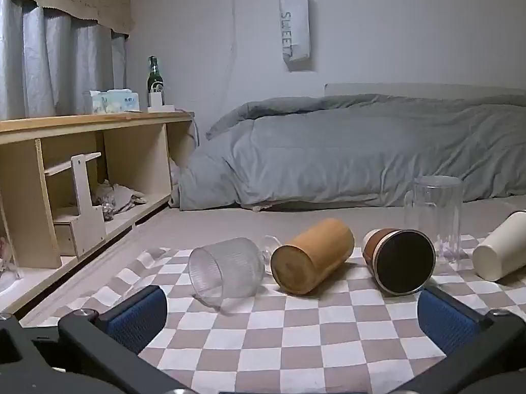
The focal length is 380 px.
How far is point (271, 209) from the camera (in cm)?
121.9
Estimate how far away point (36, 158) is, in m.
0.579
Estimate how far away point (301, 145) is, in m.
1.258
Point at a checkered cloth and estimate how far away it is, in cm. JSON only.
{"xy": [350, 337], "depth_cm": 37.6}
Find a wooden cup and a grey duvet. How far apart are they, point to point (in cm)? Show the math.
Wooden cup: pixel (308, 259), depth ≈ 46.7 cm
Grey duvet: pixel (339, 149), depth ≈ 125.0 cm
Difference across the image ≈ 28.0 cm
Depth difference = 125.0 - 46.7 = 78.3 cm
Total distance = √(difference across the image² + depth difference²) = √(28.0² + 78.3²) = 83.2 cm
